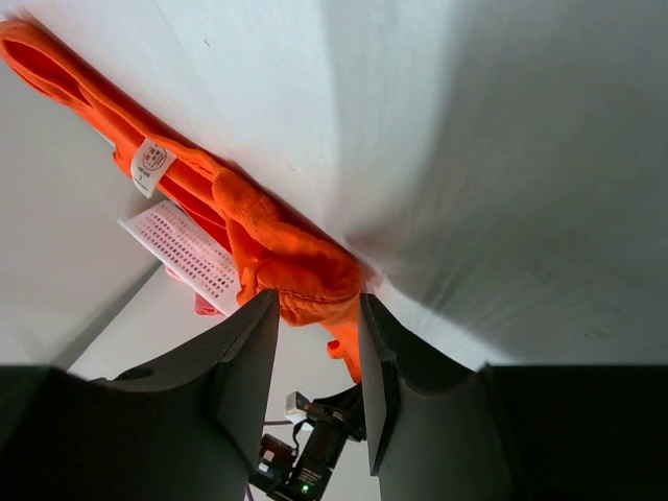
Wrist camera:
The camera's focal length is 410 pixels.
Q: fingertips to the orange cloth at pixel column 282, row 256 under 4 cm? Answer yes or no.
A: yes
